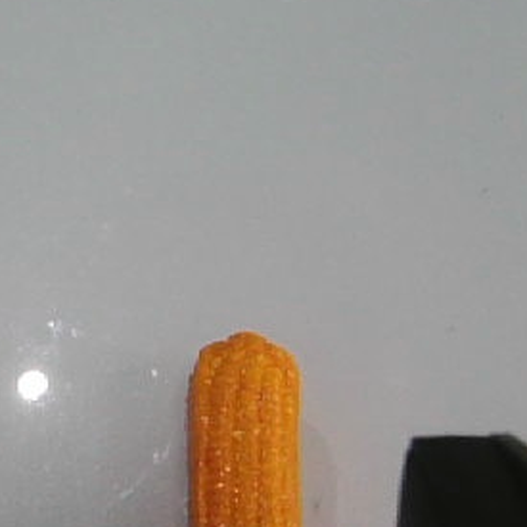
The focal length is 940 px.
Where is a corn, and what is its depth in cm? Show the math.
Pixel: (244, 382)
Opposite edges: (190, 518), (299, 516)
Apparent span = sqrt((299 - 190)^2 + (518 - 516)^2) = 109 px
Actual span: about 4.0 cm
Distance from the camera = focal length * actual span / apparent span = 940 * 4.0 / 109 = 34.5 cm
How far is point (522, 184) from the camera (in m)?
0.47
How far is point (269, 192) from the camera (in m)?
0.49
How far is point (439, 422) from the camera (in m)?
0.40
